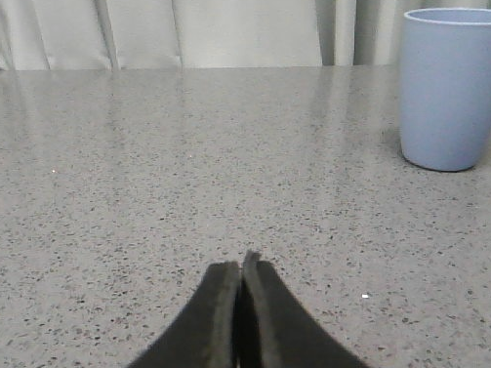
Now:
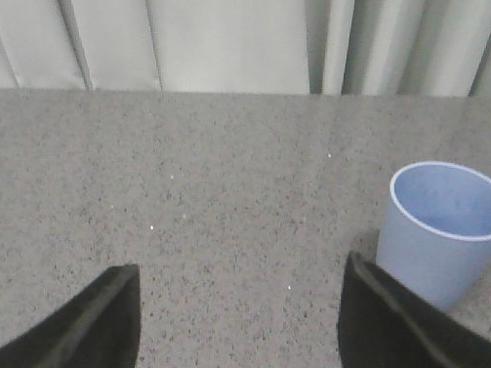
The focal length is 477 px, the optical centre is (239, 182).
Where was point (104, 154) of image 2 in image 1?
[128, 98]
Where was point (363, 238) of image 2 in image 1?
[385, 133]
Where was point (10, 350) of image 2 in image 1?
on the gripper
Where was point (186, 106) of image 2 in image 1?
[206, 76]
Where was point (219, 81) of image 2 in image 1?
[236, 58]
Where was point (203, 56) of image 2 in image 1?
[221, 33]
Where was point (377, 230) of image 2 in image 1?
[398, 129]
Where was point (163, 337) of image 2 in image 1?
[186, 186]
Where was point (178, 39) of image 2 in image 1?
[197, 18]
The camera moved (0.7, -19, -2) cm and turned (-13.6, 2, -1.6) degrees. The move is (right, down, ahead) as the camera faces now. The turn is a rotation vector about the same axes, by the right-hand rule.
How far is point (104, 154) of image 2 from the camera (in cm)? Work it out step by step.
Same point in image 1: (128, 98)
Lens distortion: small
Corrected for the turn = (128, 98) rotated by (13.6, -2, 1.6) degrees = (105, -31)
Shift in y = -31 - 154 = -185 px
Pixels from centre = -31 - 182 = -213 px
Depth = (focal length × move down - pixels from centre × move ahead) / shift = (477 × (-19) - (-213) × (-2)) / (-185) = (-9063 - 426) / (-185) = -9489 / (-185) = 51.3 cm
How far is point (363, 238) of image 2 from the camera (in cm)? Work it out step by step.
Same point in image 1: (385, 133)
Lens distortion: small
Corrected for the turn = (385, 133) rotated by (13.6, -2, 1.6) degrees = (377, 19)
Shift in y = 19 - 238 = -219 px
Pixels from centre = 19 - 182 = -163 px
Depth = (focal length × move down - pixels from centre × move ahead) / shift = (477 × (-19) - (-163) × (-2)) / (-219) = (-9063 - 326) / (-219) = -9389 / (-219) = 42.9 cm
